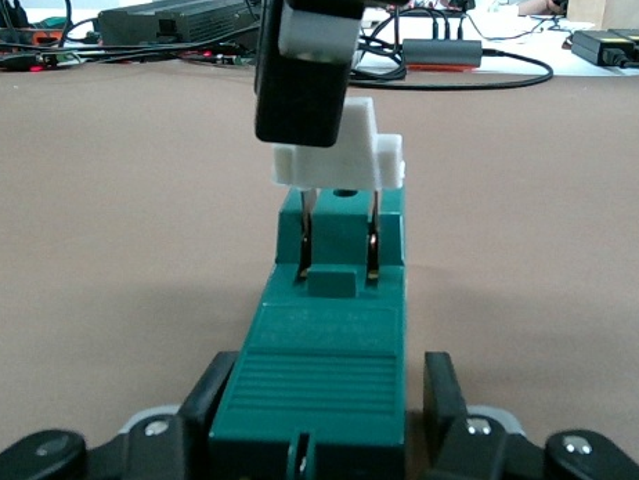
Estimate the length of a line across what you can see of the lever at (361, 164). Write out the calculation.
Real size: about 3.9 cm
Endpoints: (305, 200), (401, 140)
Size in pixels = sqrt((401 - 305)^2 + (200 - 140)^2) = 113 px
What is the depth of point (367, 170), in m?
0.17
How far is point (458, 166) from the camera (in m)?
0.34
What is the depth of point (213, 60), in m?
0.64
